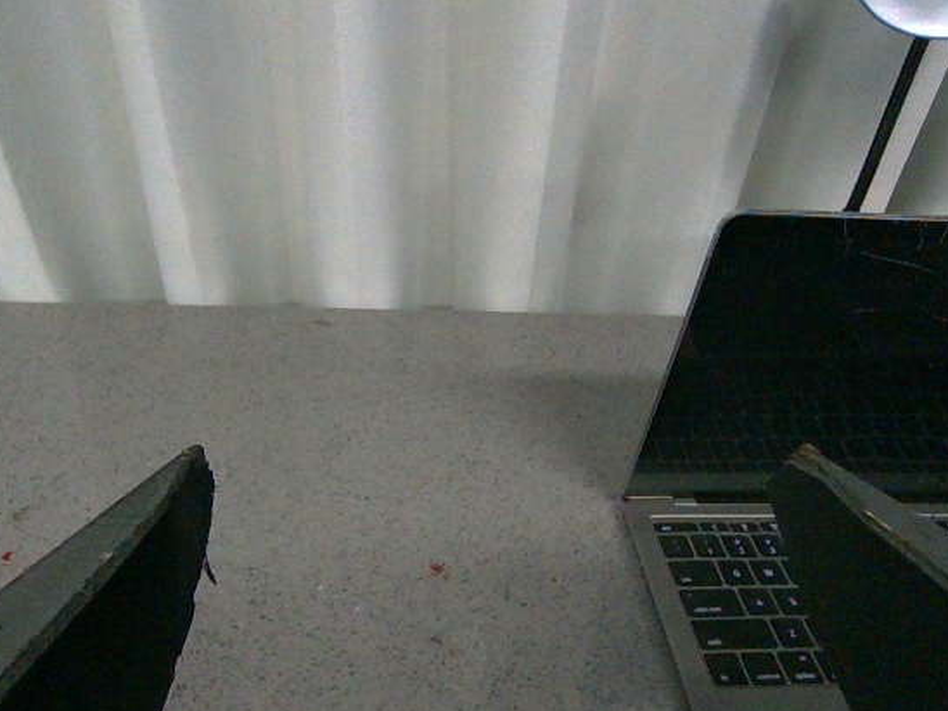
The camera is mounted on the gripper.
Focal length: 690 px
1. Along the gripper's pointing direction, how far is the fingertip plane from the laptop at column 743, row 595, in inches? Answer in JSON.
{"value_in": 7}
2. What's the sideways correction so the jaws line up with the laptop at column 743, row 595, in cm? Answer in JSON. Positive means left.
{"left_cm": -16}
